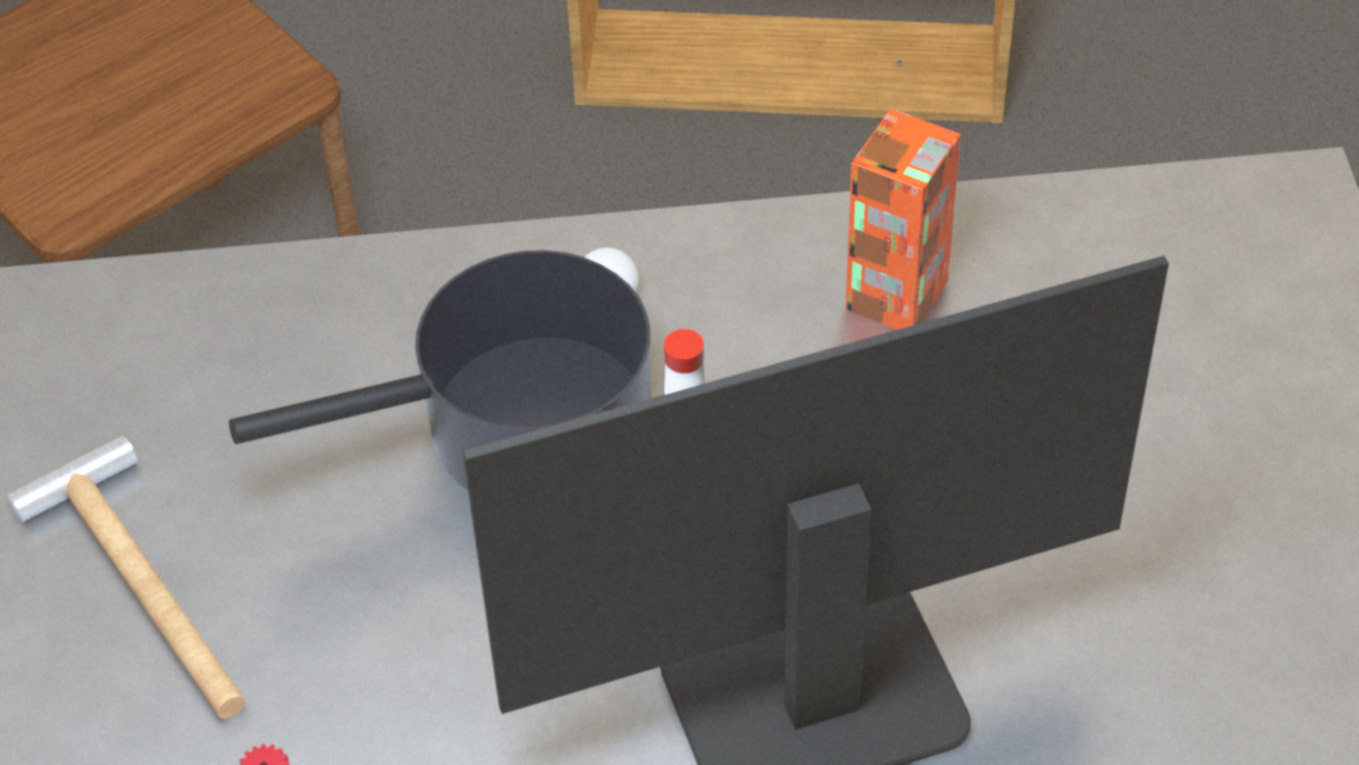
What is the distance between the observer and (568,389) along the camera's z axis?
7.516 ft

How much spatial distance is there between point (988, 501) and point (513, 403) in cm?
51.1

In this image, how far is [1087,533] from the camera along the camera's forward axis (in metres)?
2.03

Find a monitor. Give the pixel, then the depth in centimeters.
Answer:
[812, 521], 185.1 centimeters

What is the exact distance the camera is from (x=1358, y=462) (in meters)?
2.23

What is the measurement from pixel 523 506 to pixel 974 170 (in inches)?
82.51

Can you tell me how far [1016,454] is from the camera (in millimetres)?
1915

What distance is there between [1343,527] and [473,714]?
0.75 metres

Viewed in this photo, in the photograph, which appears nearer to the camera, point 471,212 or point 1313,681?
point 1313,681

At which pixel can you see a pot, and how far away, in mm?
[504,356], 2317 mm

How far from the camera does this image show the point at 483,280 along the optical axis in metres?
2.25

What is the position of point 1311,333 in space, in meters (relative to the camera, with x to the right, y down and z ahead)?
(0.569, -0.044, 2.318)

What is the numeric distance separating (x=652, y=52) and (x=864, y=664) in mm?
1956

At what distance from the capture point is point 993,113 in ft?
12.45

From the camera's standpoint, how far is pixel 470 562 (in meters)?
2.18

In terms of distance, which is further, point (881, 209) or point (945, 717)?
point (881, 209)

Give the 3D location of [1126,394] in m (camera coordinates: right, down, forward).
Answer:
(0.330, 0.009, 1.904)

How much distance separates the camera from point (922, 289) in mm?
2299

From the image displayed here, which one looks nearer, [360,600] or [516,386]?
[360,600]
